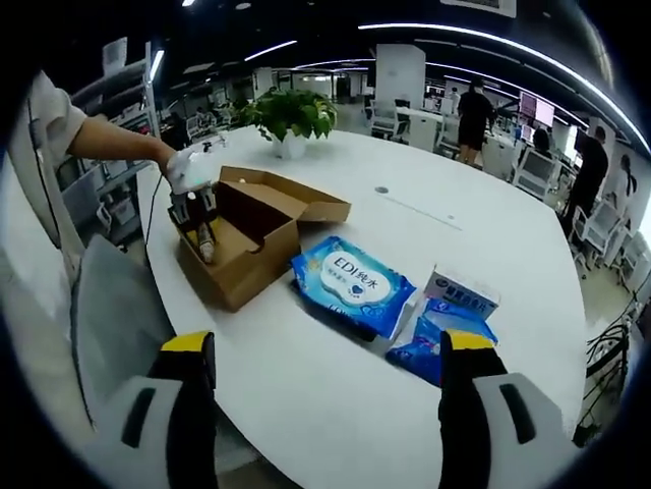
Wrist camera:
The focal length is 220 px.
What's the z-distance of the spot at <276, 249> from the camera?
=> Estimated at 322 mm.
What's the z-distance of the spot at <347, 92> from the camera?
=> Estimated at 4998 mm.
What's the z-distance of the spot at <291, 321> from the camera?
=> Estimated at 294 mm.
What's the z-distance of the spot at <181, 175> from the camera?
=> Estimated at 283 mm.
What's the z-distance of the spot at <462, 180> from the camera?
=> Estimated at 675 mm.
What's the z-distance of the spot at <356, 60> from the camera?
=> Estimated at 4316 mm.
